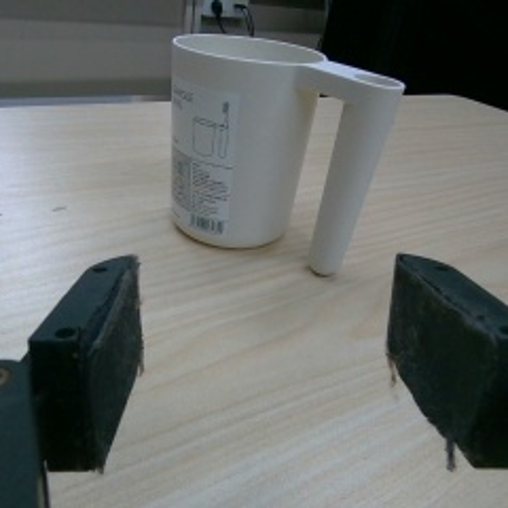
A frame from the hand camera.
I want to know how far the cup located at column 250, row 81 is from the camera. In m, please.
0.197 m
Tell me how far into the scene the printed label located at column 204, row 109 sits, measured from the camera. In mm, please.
209 mm
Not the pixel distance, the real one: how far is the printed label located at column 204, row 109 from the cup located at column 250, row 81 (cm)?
2.5 cm
